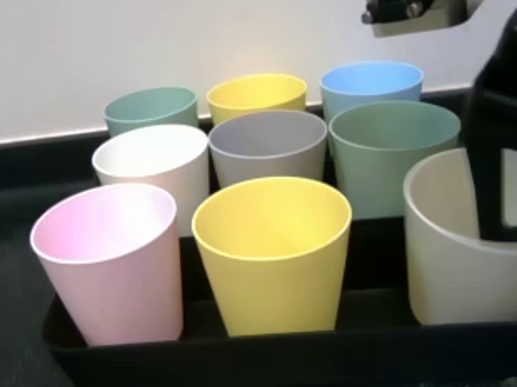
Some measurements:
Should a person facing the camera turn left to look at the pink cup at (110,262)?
No.
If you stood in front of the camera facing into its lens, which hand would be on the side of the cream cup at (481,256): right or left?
Left.
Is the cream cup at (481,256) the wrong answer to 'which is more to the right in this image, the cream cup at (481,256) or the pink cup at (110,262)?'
No.
